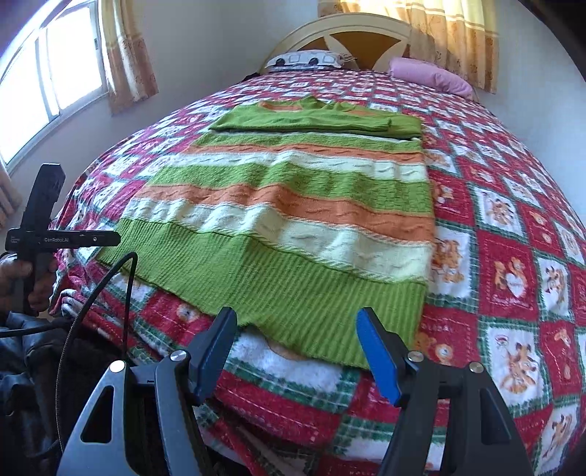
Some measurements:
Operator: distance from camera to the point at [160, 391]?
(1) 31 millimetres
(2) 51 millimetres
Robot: 2
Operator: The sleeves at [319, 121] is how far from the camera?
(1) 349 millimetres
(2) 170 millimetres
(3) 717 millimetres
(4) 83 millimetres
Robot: 1
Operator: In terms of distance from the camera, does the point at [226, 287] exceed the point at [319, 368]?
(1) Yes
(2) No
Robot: 1
